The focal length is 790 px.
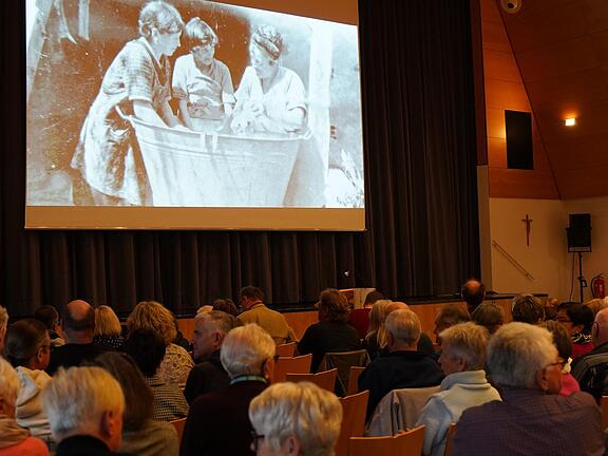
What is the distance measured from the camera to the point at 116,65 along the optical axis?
8857 mm

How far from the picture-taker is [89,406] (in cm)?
203

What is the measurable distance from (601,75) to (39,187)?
28.8 feet

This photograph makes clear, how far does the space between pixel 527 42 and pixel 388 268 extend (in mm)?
4553

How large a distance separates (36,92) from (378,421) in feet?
20.3

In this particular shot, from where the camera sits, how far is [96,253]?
913 centimetres

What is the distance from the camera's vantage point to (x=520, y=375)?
8.91 ft

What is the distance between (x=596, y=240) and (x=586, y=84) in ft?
8.92

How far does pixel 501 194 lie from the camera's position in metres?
13.1

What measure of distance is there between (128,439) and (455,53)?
37.8ft

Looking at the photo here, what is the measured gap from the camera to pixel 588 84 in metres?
12.8

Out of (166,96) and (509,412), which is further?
(166,96)

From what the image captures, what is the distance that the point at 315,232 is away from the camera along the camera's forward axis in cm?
1096

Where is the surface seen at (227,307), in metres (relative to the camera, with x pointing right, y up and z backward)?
(-0.63, -0.65, -6.48)

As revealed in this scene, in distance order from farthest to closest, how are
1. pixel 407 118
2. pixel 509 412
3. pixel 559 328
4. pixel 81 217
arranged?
pixel 407 118
pixel 81 217
pixel 559 328
pixel 509 412

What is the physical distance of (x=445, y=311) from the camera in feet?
15.7

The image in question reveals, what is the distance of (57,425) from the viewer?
203cm

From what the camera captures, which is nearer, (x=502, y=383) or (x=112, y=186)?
(x=502, y=383)

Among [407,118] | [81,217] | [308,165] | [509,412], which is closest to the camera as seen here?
[509,412]

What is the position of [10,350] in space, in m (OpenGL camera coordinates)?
(-1.34, -0.56, -3.55)

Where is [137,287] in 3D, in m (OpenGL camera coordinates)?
(-2.02, -0.72, -9.55)

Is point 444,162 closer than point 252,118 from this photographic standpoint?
No

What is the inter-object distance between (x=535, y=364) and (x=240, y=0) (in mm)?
8025
